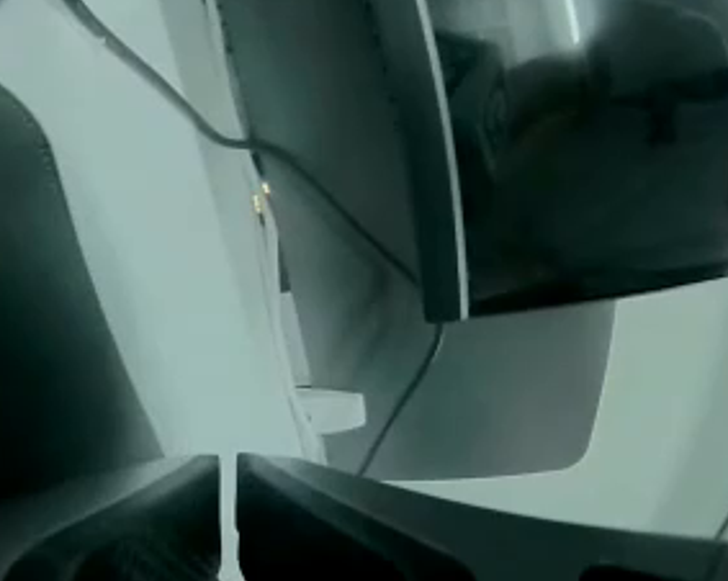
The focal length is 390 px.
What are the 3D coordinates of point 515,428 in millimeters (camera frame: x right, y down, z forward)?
(130, 113, 333)

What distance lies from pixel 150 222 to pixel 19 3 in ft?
0.315

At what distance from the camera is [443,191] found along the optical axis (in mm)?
135

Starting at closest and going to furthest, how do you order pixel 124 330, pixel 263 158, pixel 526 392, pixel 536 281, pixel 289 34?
pixel 124 330 < pixel 536 281 < pixel 289 34 < pixel 263 158 < pixel 526 392

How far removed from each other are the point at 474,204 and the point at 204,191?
0.455 feet

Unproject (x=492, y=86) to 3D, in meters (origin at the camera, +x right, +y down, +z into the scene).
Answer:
(0.044, -0.064, 0.122)

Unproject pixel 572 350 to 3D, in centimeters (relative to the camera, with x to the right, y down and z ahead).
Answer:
(16.0, 4.6, 30.4)

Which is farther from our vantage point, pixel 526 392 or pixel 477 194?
pixel 526 392

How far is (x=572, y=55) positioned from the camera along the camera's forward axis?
116 mm

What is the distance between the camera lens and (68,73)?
0.095 metres

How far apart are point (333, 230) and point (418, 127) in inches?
5.86

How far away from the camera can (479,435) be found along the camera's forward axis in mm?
337

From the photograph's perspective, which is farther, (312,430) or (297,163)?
(312,430)

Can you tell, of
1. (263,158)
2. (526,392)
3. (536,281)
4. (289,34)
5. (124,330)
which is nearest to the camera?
(124,330)

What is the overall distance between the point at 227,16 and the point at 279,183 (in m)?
0.122

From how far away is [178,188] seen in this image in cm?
17.1

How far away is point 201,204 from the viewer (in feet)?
0.634

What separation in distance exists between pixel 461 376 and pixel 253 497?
0.793 ft

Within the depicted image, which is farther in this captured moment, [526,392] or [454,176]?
[526,392]

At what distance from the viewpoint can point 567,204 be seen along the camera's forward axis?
13.7 centimetres

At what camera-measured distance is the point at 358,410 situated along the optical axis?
32.9cm

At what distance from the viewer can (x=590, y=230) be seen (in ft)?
0.460

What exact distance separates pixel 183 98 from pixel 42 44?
0.318ft
